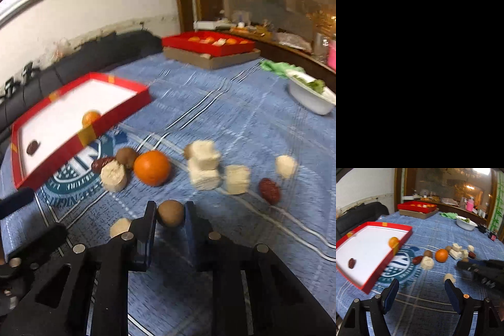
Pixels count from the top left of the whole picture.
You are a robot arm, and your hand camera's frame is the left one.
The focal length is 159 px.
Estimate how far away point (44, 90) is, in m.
0.776
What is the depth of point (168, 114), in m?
0.228
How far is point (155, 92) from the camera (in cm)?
28.0
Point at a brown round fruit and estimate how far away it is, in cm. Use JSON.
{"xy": [170, 213], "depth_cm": 11.1}
